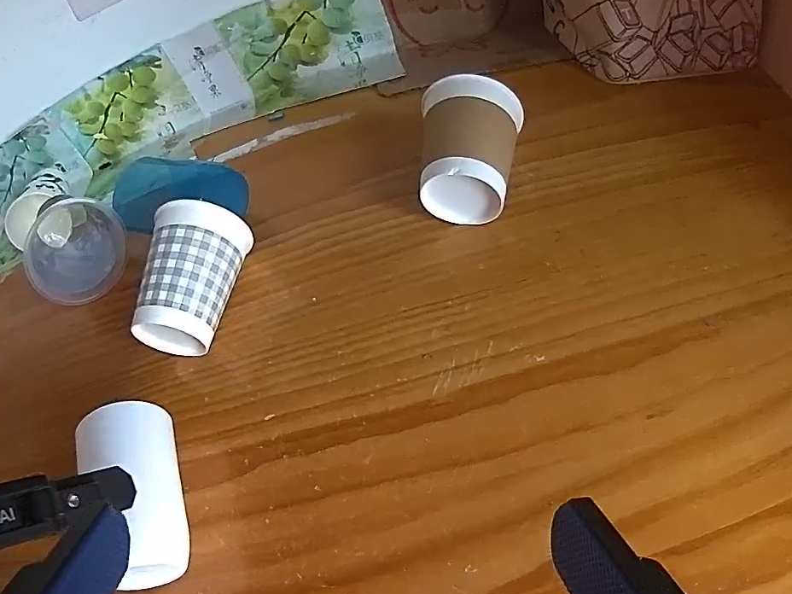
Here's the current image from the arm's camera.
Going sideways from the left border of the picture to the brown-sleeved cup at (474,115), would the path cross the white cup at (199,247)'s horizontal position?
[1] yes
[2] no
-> 1
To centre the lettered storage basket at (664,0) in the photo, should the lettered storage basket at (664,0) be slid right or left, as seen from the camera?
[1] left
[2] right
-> 1
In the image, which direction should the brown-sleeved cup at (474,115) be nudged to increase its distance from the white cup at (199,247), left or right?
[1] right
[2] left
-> 1
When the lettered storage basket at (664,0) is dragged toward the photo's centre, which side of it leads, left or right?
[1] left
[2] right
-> 1
